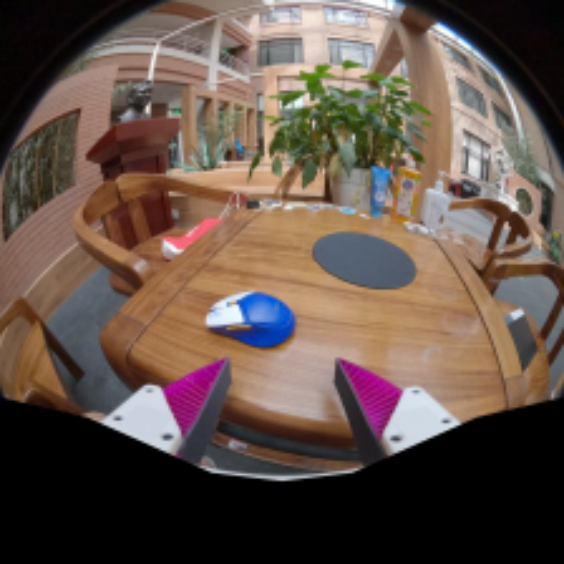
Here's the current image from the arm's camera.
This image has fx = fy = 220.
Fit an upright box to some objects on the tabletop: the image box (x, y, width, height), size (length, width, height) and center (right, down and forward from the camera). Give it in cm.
blue and white mouse: [206, 292, 89, 55], [10.0, 4.9, 3.7], [-3.6, 4.5, 25.4] cm

